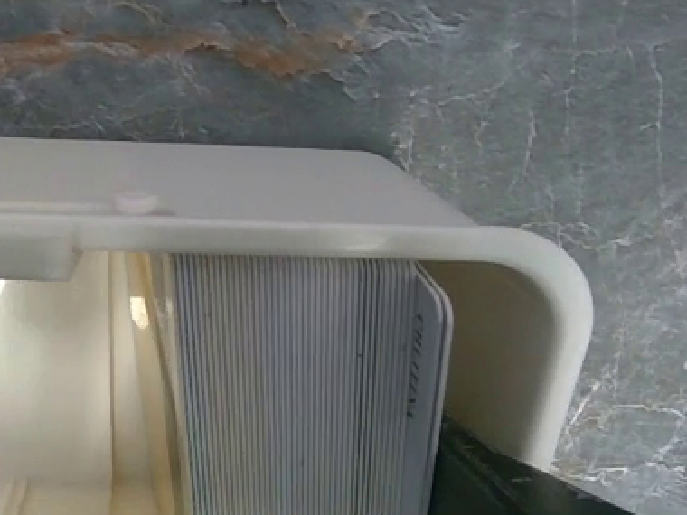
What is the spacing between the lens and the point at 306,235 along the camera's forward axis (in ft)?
0.33

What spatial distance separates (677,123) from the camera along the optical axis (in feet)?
0.56

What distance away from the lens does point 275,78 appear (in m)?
0.15

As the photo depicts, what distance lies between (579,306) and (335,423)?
0.122 feet

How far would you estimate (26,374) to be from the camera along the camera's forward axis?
6.40 inches

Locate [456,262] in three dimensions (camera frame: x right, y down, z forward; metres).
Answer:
(0.015, 0.001, 0.117)

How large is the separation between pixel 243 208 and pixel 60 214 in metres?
0.03

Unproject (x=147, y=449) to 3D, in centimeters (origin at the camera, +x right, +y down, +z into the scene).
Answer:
(-4.5, 4.4, 17.4)

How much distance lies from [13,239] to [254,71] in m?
0.07

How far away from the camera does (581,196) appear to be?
0.17 meters

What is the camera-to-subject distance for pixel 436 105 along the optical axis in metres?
0.16

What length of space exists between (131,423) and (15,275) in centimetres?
8.7

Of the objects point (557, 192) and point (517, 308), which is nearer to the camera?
point (517, 308)

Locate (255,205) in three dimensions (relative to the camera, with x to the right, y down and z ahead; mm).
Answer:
(-12, -7, 109)

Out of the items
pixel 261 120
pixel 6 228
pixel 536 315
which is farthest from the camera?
pixel 261 120

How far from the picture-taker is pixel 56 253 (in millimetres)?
93

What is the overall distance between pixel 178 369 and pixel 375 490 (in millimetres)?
37

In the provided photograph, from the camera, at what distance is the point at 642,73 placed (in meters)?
0.17

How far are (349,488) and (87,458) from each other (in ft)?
0.26

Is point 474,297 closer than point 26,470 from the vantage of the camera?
Yes

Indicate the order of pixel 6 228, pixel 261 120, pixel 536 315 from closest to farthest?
pixel 6 228 → pixel 536 315 → pixel 261 120

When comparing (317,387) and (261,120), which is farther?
(261,120)

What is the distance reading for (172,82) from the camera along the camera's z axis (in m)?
0.15
